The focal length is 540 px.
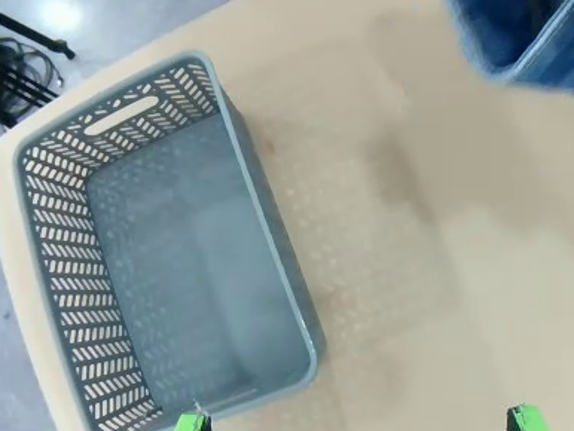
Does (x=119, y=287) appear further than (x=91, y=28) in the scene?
No

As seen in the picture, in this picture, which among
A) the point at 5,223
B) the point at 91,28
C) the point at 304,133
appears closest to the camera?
the point at 304,133

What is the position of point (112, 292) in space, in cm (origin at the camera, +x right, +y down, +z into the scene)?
(-19.4, 8.2, 56.9)

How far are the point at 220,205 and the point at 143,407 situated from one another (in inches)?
8.96

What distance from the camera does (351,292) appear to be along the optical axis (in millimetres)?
525

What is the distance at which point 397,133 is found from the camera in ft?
1.76

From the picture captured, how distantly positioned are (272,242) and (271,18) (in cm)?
29.8

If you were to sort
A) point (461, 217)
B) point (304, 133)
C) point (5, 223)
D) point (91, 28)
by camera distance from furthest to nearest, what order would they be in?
1. point (91, 28)
2. point (5, 223)
3. point (304, 133)
4. point (461, 217)

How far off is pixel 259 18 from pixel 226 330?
1.140 ft

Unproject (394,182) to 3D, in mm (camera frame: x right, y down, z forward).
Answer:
(107, -34, 531)

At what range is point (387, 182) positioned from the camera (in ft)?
1.75

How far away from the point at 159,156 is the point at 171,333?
192 millimetres

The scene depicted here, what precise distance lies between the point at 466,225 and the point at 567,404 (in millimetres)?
212

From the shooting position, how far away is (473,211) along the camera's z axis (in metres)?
0.51

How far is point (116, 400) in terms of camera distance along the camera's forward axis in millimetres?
491

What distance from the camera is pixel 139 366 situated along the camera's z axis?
556 millimetres

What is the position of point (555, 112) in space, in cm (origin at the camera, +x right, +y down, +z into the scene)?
(27.6, -11.2, 50.5)

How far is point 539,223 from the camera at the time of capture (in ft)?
1.62

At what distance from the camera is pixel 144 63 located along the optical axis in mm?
614

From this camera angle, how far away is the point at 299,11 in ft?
1.91

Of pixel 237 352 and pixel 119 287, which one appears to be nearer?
pixel 237 352

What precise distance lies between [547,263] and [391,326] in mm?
169
